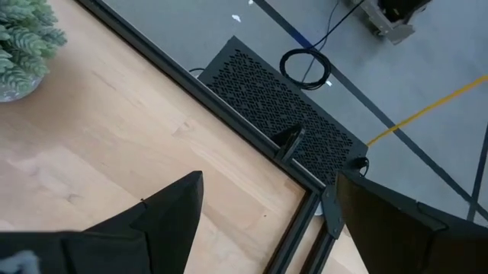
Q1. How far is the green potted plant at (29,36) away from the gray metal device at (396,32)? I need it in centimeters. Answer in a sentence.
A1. The actual distance between the green potted plant at (29,36) and the gray metal device at (396,32) is close to 211.0 centimetres.

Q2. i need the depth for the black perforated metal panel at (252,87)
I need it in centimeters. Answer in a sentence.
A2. The distance between the lens and the black perforated metal panel at (252,87) is 76.4 centimetres.

